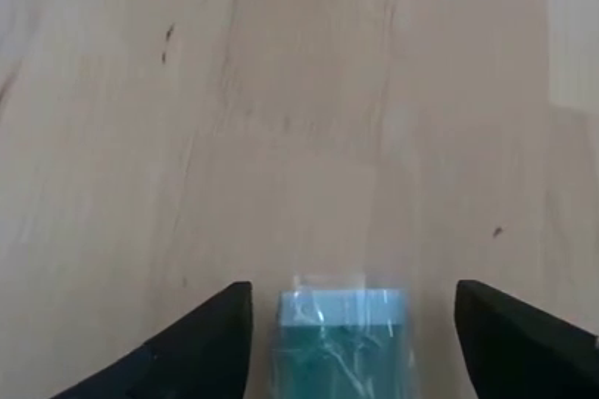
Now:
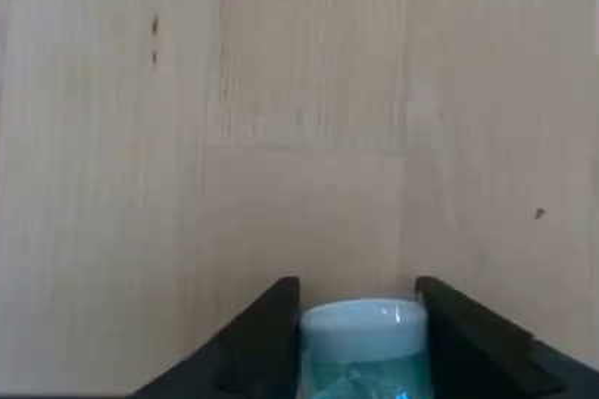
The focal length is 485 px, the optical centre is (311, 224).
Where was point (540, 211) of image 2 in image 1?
[499, 230]
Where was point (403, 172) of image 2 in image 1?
[376, 180]
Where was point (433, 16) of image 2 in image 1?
[410, 58]
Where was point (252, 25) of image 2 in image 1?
[254, 44]
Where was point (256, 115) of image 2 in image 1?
[248, 115]
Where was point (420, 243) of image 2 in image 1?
[387, 245]
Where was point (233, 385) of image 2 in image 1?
on the gripper
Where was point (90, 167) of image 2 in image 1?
[88, 139]
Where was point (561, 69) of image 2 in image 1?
[519, 114]
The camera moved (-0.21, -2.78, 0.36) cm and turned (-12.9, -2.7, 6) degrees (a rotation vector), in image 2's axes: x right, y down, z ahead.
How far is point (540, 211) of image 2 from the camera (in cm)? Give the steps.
Match in image 1: (499, 230)
Lens distortion: small
With the camera's turn undone = (499, 230) rotated by (12.9, 2.7, -6) degrees = (525, 96)
Disparity in y = 96 - 211 = -115 px
Pixels from centre = 96 - 224 = -128 px
Depth = (focal length * move down - pixels from centre * move ahead) / disparity = (485 * (-2.78) - (-128) * 0.36) / (-115) = (-1348.3 - (-46.08)) / (-115) = -1302.22 / (-115) = 11.3 cm
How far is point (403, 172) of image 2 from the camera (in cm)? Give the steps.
Match in image 1: (376, 180)
Lens distortion: small
With the camera's turn undone = (376, 180) rotated by (12.9, 2.7, -6) degrees = (392, 57)
Disparity in y = 57 - 172 = -115 px
Pixels from centre = 57 - 224 = -167 px
Depth = (focal length * move down - pixels from centre * move ahead) / disparity = (485 * (-2.78) - (-167) * 0.36) / (-115) = (-1348.3 - (-60.12)) / (-115) = -1288.18 / (-115) = 11.2 cm
